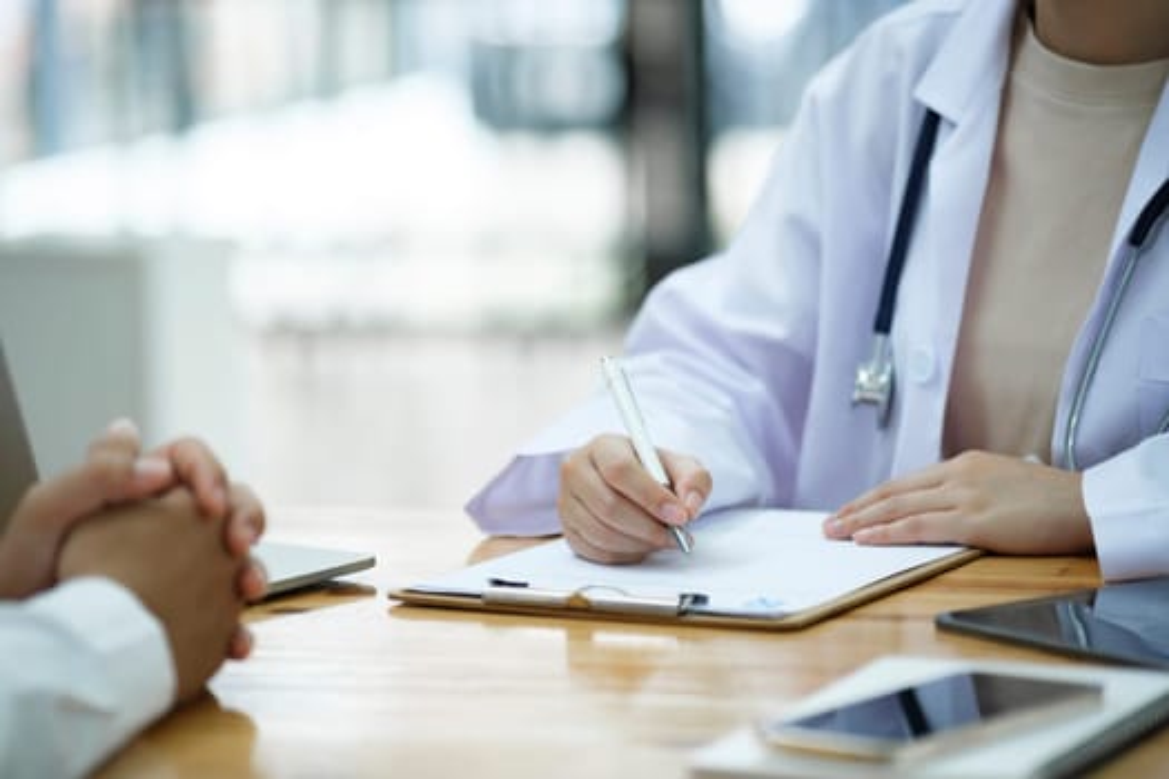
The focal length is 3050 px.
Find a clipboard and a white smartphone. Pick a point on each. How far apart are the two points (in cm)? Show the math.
Clipboard: pixel (698, 582), depth: about 158.1 cm
White smartphone: pixel (934, 717), depth: about 124.8 cm
Difference in the image plane: about 9.1 cm
Depth difference = 158.1 - 124.8 = 33.3 cm
Straight-line distance = sqrt(difference in the image plane^2 + depth difference^2) = sqrt(9.1^2 + 33.3^2) = 34.5 cm
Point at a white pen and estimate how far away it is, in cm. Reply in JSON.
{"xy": [640, 435], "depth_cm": 169.1}
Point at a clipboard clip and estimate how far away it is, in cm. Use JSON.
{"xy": [591, 599], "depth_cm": 153.9}
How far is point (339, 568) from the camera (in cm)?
164.2
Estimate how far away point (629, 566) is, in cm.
163.8
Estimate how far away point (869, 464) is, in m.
2.008
